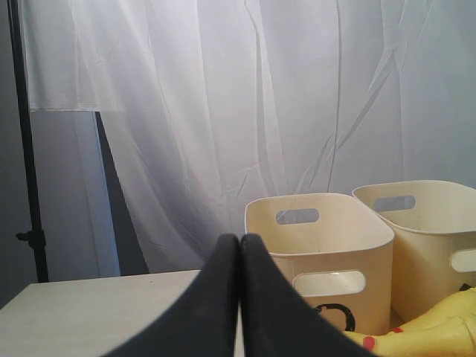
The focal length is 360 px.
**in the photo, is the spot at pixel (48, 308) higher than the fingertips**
No.

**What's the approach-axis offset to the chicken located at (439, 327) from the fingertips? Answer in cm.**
19.3 cm.

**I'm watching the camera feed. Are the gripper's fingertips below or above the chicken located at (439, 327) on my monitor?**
Above.

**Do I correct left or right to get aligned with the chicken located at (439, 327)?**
Right.

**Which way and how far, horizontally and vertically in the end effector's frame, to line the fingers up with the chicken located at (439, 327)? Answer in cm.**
Right by 20.5 cm; down by 22.0 cm.

